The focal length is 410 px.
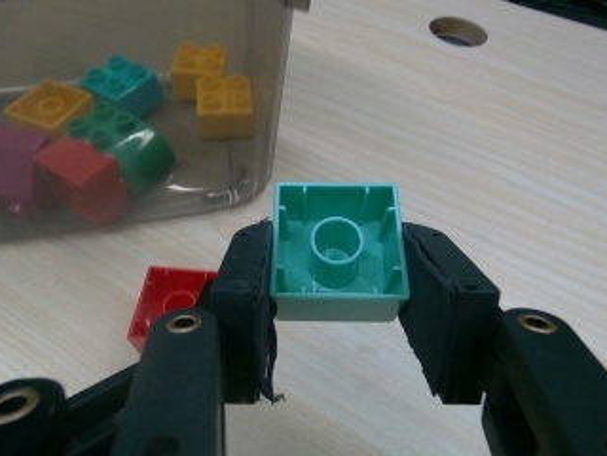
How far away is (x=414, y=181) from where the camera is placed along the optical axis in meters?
0.241

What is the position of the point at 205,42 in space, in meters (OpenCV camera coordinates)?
(-0.031, -0.060, 0.132)

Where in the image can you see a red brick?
[165, 303]

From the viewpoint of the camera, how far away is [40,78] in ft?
0.419

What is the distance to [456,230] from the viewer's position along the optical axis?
221 mm

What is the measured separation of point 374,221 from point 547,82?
0.960 feet

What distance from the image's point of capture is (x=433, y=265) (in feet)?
0.257

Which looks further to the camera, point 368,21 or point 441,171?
point 368,21

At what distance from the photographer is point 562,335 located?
0.204 feet

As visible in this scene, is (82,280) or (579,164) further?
(579,164)

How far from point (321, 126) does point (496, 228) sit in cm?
12.1

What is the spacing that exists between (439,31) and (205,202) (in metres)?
0.279

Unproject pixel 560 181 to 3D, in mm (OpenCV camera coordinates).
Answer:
(156, -28, 250)

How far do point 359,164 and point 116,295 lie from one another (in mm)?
149

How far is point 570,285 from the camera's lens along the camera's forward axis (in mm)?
206

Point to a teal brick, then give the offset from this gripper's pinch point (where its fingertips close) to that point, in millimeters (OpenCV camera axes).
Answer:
[336, 249], offset (0, -1, -14)

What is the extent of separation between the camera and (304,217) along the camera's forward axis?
3.94 inches

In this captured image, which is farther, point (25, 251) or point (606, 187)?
point (606, 187)

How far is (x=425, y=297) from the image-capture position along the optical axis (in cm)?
7.8
